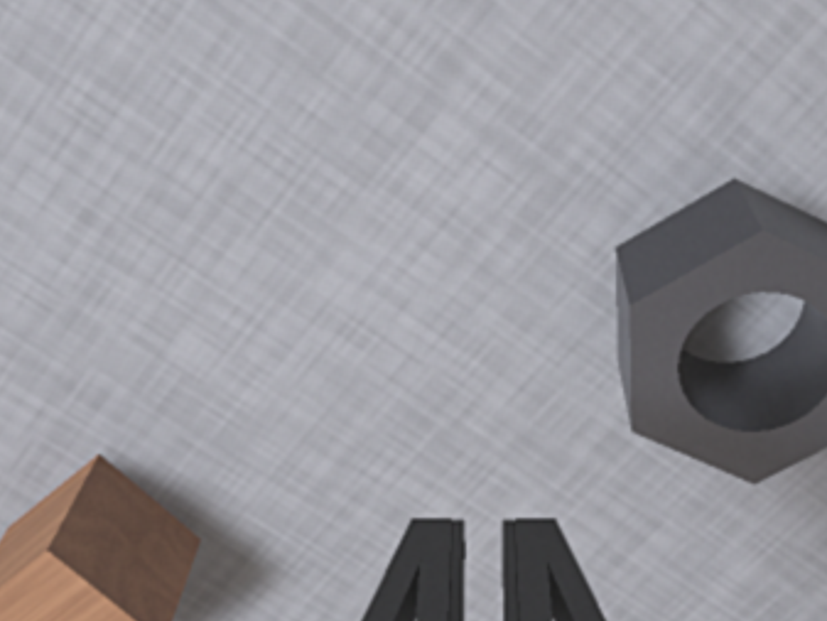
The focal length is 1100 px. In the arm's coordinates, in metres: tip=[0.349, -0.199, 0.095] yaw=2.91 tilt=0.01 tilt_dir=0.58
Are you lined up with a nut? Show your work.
Nut: pixel (776, 384)
Going straight down, the gripper lands at: (485, 294)
Gap right in the image ≈ 0.048 m
Gap up in the image ≈ -0.010 m
Image right, in the arm's axes = (cos(yaw), sin(yaw)) = (cos(2.91), sin(2.91)) = (-0.973, 0.230)
Image up, in the arm's axes = (-sin(yaw), cos(yaw)) = (-0.230, -0.973)
Move = gap right × image right + gap up × image up = 0.048 × (-0.973, 0.230) + (-0.010) × (-0.230, -0.973) = (-0.044, 0.021) m
Target = tip + move = (0.349, -0.199) + (-0.044, 0.021) = (0.305, -0.178) m
Length of the move = √((-0.044)² + 0.021²) = 0.049 m
Lined up (within 0.02 m)? 0.049 ≥ 0.02, so no
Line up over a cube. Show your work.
Cube: pixel (82, 570)
Going straight down, the gripper lands at: (485, 294)
Gap right in the image ≈ -0.064 m
Gap up in the image ≈ -0.037 m
Image right, in the arm's axes = (cos(yaw), sin(yaw)) = (cos(2.91), sin(2.91)) = (-0.973, 0.230)
Image up, in the arm's axes = (-sin(yaw), cos(yaw)) = (-0.230, -0.973)
Move = gap right × image right + gap up × image up = -0.064 × (-0.973, 0.230) + (-0.037) × (-0.230, -0.973) = (0.071, 0.021) m
Target = tip + move = (0.349, -0.199) + (0.071, 0.021) = (0.420, -0.178) m
Length of the move = √(0.071² + 0.021²) = 0.074 m
Lined up before moving (within 0.02 m)? 0.074 ≥ 0.02, so no
